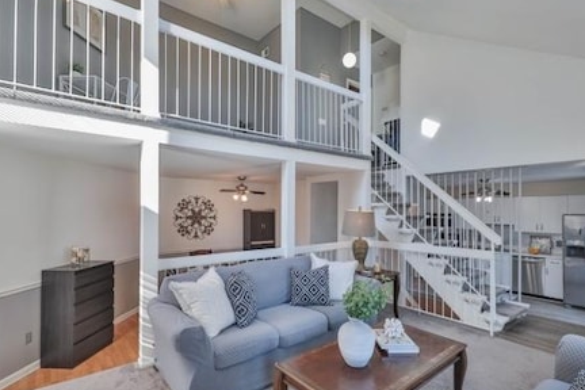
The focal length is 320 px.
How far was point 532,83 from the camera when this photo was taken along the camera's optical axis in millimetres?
4184

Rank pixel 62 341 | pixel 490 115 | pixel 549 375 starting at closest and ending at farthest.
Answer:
1. pixel 549 375
2. pixel 62 341
3. pixel 490 115

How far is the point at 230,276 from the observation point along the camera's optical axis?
2899 millimetres

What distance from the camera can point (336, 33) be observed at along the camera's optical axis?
750 cm

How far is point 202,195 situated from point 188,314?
415 centimetres

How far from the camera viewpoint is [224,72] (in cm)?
666

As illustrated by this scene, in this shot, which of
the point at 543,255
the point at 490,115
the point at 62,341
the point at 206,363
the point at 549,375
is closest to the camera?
the point at 206,363

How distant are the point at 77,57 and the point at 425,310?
18.6 feet

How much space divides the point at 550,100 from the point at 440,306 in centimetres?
303

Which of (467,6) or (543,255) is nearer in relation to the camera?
(467,6)

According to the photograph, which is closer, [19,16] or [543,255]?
[19,16]

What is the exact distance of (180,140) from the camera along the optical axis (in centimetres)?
324

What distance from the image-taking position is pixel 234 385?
231 cm

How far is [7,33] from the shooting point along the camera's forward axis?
329cm

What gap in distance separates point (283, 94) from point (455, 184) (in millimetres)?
3608

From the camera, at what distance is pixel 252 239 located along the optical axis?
7.01 m

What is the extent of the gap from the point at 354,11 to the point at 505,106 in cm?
256

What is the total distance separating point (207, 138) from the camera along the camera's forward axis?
3417 mm

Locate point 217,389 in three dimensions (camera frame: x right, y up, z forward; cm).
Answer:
(-53, -137, 222)

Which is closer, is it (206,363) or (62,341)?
(206,363)

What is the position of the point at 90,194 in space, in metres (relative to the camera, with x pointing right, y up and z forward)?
(-2.66, -0.01, 4.33)

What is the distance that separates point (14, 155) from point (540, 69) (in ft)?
20.1

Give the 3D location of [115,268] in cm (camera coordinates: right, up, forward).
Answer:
(-255, -108, 468)
